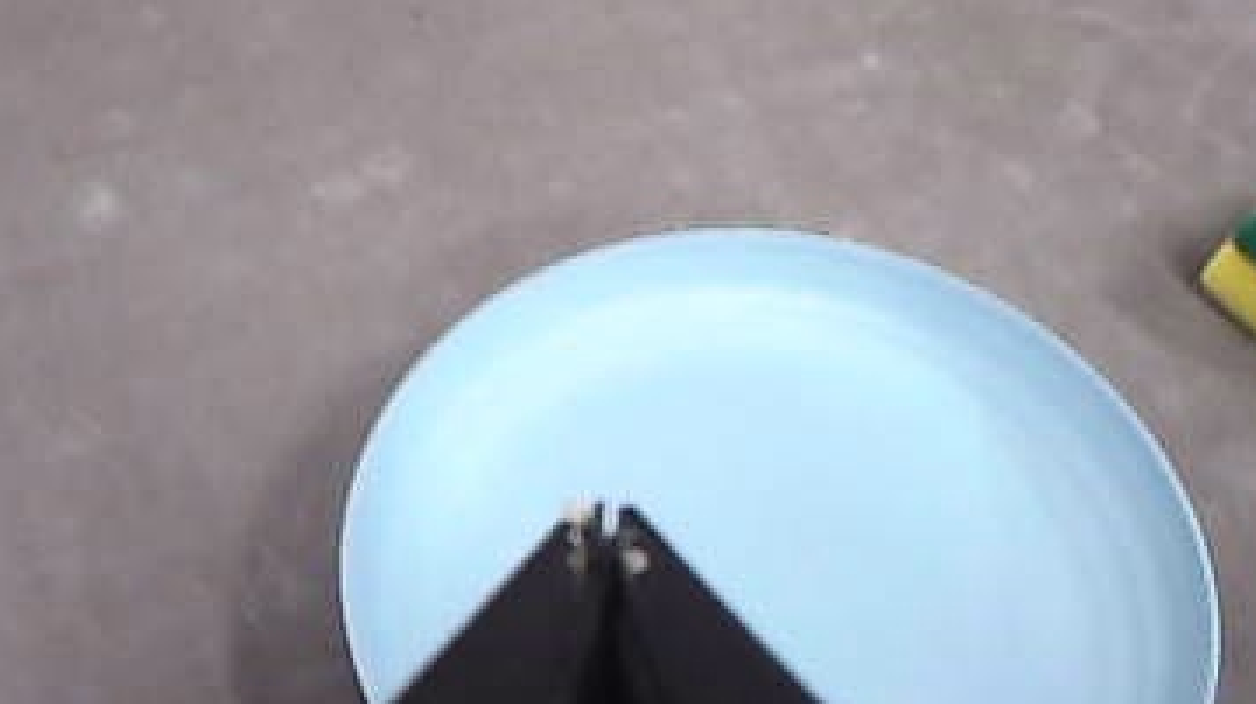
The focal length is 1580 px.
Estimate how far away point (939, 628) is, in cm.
37.7
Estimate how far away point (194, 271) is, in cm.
45.9
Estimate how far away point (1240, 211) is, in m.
0.50
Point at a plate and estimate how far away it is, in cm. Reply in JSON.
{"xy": [914, 492], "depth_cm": 40.5}
